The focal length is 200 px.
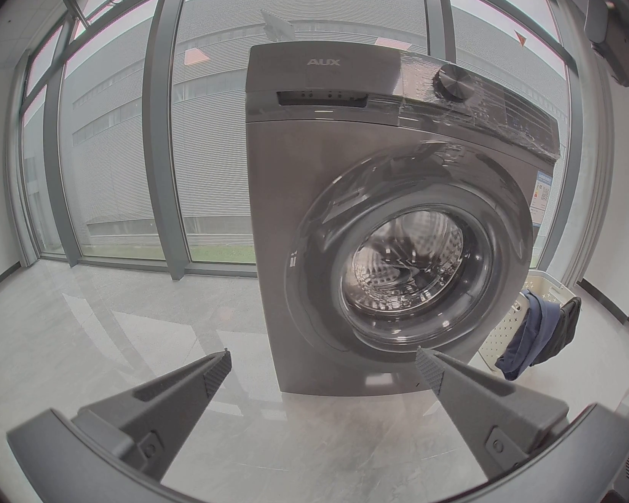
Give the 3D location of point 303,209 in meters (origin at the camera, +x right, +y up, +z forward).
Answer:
(-0.017, 0.064, 0.297)

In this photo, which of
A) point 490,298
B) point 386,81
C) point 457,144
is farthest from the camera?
point 490,298

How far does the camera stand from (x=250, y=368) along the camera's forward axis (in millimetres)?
632

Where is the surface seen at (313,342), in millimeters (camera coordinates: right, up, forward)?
(-3, -183, 376)

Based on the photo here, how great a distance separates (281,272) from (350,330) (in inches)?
7.41

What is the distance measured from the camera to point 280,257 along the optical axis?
33.3 centimetres

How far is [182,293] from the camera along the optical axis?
994 mm

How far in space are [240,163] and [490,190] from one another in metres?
1.055

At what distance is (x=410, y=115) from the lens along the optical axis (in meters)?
0.219

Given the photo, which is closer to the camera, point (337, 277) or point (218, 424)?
point (337, 277)

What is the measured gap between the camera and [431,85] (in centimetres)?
19.5

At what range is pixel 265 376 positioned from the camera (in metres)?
0.607

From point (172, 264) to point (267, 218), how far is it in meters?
1.109

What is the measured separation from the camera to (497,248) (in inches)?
11.51

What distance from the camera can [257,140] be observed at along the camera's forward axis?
0.253m

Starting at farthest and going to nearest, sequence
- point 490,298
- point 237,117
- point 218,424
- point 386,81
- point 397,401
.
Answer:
1. point 237,117
2. point 397,401
3. point 218,424
4. point 490,298
5. point 386,81

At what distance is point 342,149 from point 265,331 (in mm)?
774

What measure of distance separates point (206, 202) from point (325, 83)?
1.072m

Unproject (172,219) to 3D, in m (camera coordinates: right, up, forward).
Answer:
(-0.850, 0.194, 1.029)

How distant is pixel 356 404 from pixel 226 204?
1.123 meters

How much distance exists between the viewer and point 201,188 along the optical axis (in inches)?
40.36

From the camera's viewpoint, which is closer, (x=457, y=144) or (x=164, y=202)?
(x=457, y=144)

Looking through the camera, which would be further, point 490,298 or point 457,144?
point 490,298
